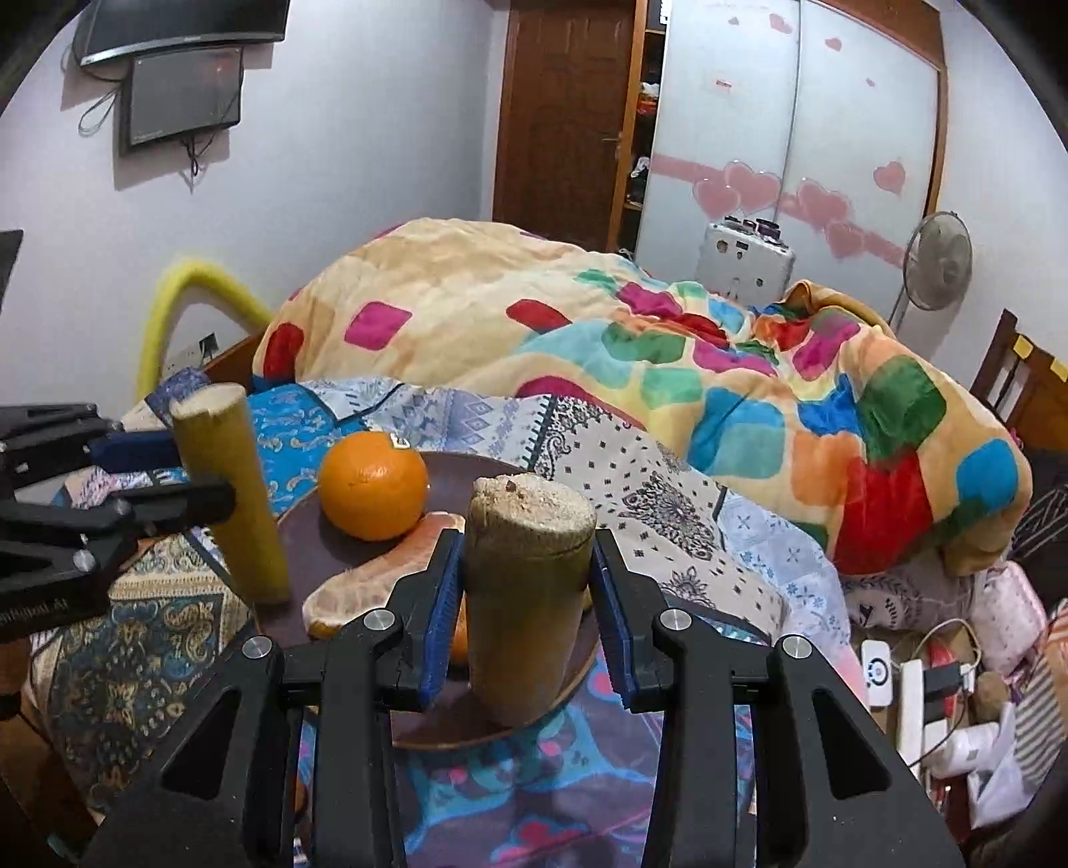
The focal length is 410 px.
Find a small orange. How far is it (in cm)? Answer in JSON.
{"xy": [372, 477], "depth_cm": 21.3}
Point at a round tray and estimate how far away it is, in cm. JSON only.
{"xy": [320, 553], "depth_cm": 22.2}
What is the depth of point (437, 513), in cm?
25.5
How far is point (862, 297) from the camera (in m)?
1.359
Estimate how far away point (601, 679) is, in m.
0.183
